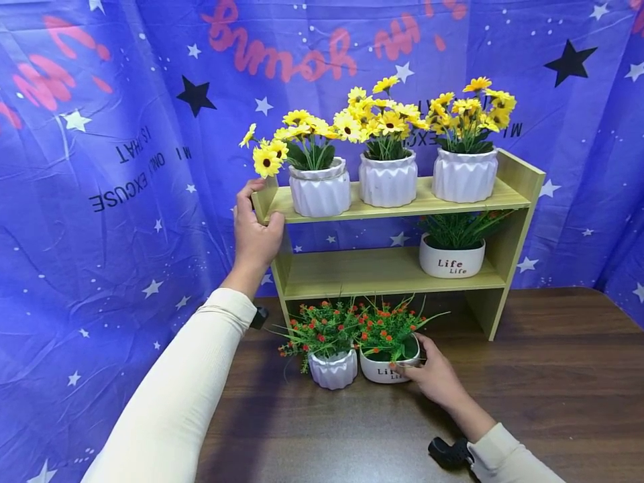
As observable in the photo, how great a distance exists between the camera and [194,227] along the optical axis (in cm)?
72.7

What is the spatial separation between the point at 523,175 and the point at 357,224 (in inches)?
12.47

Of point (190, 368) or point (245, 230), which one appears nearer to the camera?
point (190, 368)

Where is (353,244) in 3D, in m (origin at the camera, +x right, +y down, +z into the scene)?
(0.072, 0.008, 0.696)

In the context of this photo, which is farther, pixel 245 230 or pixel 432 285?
pixel 432 285

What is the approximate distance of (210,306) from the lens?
38.1 centimetres

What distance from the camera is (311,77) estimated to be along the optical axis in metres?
0.50

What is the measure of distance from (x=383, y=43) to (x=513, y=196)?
1.080 feet

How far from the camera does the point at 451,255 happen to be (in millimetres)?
543

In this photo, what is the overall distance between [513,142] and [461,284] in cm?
30.7

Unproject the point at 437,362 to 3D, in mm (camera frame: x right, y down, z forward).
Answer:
(191, 222, 508)

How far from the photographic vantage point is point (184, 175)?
66.1 cm

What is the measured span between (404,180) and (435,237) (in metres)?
0.17

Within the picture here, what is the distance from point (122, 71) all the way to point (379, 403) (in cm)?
71.9

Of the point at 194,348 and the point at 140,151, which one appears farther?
the point at 140,151

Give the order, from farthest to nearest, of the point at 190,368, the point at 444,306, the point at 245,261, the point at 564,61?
the point at 444,306
the point at 564,61
the point at 245,261
the point at 190,368

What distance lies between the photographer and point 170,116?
59.8cm

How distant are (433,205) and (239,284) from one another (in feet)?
1.02

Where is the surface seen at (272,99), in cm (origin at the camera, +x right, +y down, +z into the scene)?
(-8.1, -26.1, 52.2)

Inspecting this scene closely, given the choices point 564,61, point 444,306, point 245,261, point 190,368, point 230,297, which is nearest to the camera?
point 190,368

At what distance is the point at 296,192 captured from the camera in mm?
453

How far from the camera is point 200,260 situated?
0.77 metres

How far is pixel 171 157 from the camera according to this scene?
0.63 meters
